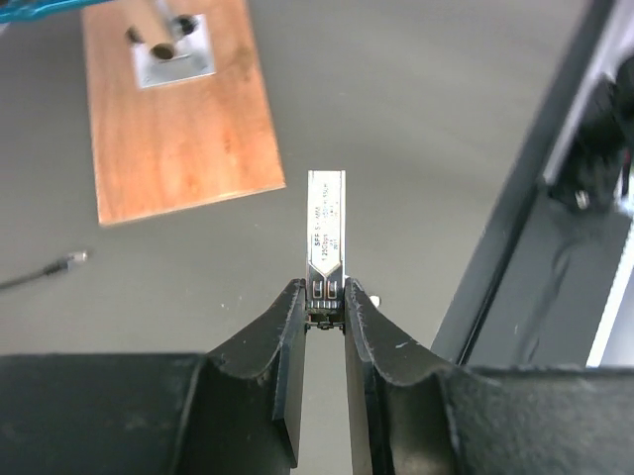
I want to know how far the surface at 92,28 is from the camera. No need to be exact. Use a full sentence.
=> In camera coordinates, the surface at 92,28 has a depth of 21 in.
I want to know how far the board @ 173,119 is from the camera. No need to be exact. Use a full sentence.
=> In camera coordinates, the board @ 173,119 has a depth of 19 in.
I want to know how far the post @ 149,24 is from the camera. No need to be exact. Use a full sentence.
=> In camera coordinates, the post @ 149,24 has a depth of 16 in.
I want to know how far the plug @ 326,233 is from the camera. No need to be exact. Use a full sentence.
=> In camera coordinates, the plug @ 326,233 has a depth of 5 in.
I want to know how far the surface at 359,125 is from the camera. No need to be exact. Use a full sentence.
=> In camera coordinates, the surface at 359,125 has a depth of 20 in.
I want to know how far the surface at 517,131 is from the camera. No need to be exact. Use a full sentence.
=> In camera coordinates, the surface at 517,131 has a depth of 20 in.
